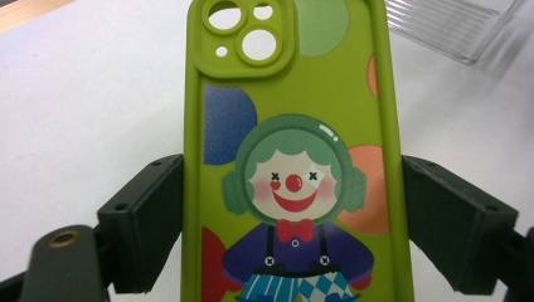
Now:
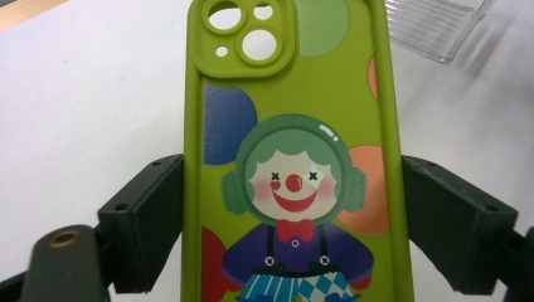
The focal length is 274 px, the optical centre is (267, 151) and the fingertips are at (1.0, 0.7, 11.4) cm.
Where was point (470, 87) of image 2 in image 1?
[494, 89]
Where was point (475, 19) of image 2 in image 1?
[503, 21]
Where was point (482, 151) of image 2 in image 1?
[507, 152]
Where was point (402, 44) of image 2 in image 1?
[427, 45]
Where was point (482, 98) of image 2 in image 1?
[507, 100]
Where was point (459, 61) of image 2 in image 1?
[483, 62]
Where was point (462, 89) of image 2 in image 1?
[486, 91]
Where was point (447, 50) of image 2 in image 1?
[472, 52]
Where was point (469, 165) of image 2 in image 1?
[492, 166]
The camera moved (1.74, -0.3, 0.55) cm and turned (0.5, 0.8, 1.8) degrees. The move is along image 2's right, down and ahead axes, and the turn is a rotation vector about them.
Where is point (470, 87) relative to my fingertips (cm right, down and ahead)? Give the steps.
In image 1: (494, 89)
Lens distortion: small
Without the rotation = (494, 89) rotated by (-0.5, -0.8, -1.8) degrees = (485, 85)
Parallax in x = 485 − 470 = 15 px
Pixels from centre = 485 − 267 = 218 px
Depth = (focal length × move right − pixels from centre × move ahead) ÷ parallax = (274 × 1.74 − 218 × 0.55) ÷ 15 = (476.76 − 119.9) ÷ 15 = 356.86 ÷ 15 = 23.8 cm
Right of the camera ≈ 17.8 cm
Down from the camera ≈ -5.6 cm
From the fingertips = (right, down, depth) − fingertips = (17.8, -5.6, 23.8) − (1.0, 0.7, 11.4) = (16.8, -6.3, 12.4) cm
Between the fingers? no
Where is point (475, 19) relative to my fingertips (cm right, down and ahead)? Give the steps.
In image 1: (503, 21)
Lens distortion: small
Without the rotation = (503, 21) rotated by (-0.5, -0.8, -1.8) degrees = (491, 18)
Parallax in x = 491 − 475 = 16 px
Pixels from centre = 491 − 267 = 224 px
Depth = (focal length × move right − pixels from centre × move ahead) ÷ parallax = (274 × 1.74 − 224 × 0.55) ÷ 16 = (476.76 − 123.2) ÷ 16 = 353.56 ÷ 16 = 22.1 cm
Right of the camera ≈ 17.0 cm
Down from the camera ≈ -10.8 cm
From the fingertips = (right, down, depth) − fingertips = (17.0, -10.8, 22.1) − (1.0, 0.7, 11.4) = (16.0, -11.5, 10.7) cm
Between the fingers? no
